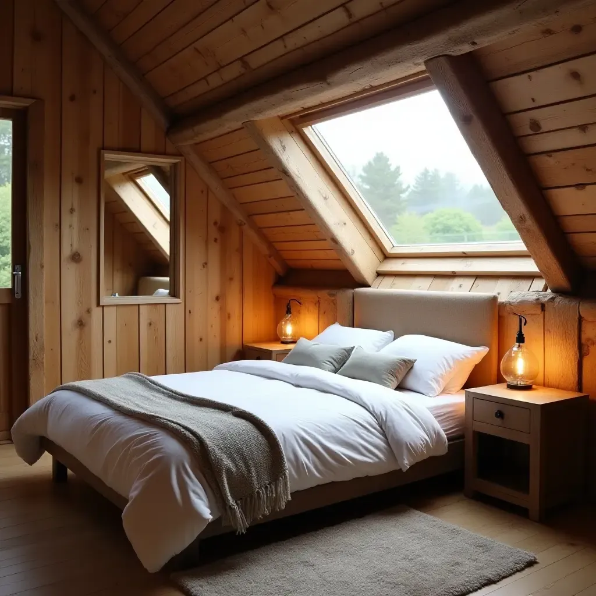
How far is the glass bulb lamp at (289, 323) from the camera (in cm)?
506.2
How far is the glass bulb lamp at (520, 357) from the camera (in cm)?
328.9
